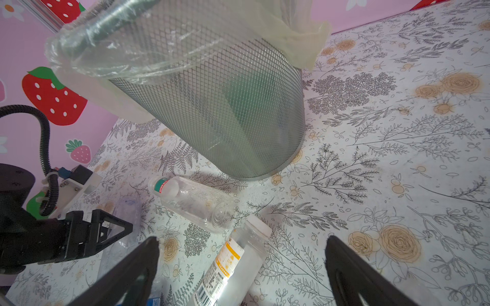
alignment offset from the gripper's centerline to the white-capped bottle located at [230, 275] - left 16 millimetres and down 143 millimetres
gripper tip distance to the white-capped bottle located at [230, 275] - 159 millimetres
